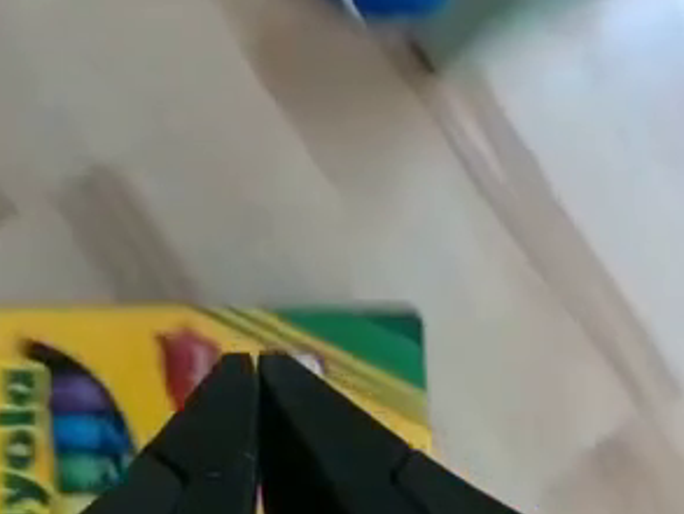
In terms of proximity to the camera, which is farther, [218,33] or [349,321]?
[218,33]

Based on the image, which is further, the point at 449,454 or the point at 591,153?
the point at 591,153

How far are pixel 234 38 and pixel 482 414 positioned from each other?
11.7 centimetres

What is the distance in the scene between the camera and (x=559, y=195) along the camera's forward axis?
227 millimetres

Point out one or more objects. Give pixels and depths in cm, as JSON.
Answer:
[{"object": "yellow-and-green printed crayon box", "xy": [43, 438], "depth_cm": 13.5}]

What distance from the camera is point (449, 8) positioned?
7.99 inches

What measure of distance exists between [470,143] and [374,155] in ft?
0.096

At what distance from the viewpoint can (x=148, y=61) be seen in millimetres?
189

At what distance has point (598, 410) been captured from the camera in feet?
0.717

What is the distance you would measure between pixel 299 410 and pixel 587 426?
14.9 centimetres

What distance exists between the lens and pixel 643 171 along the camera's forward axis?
0.240 metres

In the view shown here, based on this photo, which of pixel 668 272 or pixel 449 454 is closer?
pixel 449 454

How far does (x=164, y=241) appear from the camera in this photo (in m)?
0.182

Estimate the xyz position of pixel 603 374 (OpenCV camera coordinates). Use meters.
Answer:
(0.069, 0.032, 0.221)

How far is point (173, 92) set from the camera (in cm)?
19.0

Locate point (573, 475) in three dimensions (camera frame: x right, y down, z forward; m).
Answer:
(0.059, 0.057, 0.212)

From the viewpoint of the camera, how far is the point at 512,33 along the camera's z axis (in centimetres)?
23.3
